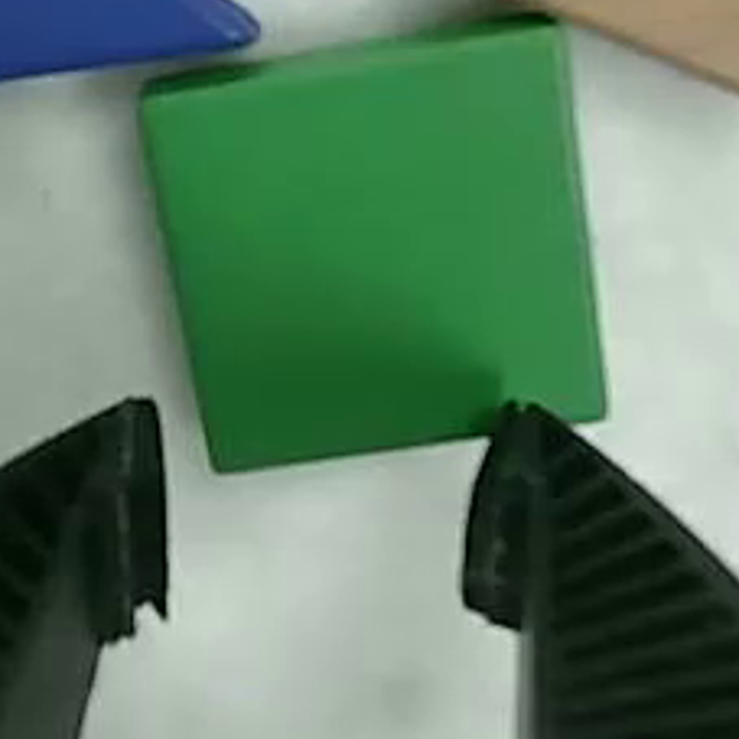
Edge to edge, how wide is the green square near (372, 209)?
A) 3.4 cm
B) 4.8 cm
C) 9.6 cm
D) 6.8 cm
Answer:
A) 3.4 cm
